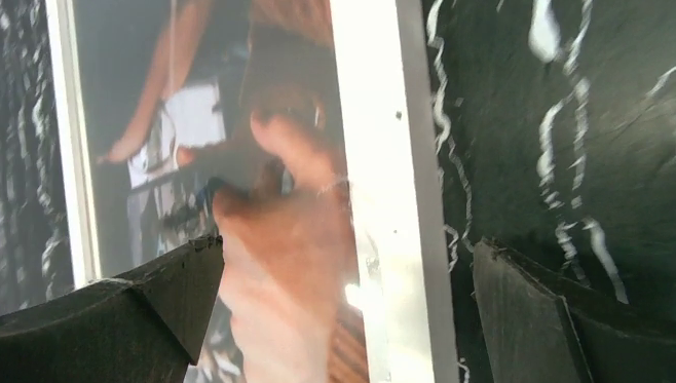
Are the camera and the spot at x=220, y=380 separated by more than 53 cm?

No

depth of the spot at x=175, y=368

The spot at x=175, y=368 sits about 11.5 cm away.

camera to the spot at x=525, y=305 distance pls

About 9.9 cm from the camera.

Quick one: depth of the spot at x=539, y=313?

9.1 cm from the camera.

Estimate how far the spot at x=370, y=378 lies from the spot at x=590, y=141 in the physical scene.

That's roughly 13.3 cm.

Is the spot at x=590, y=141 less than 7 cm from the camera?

No

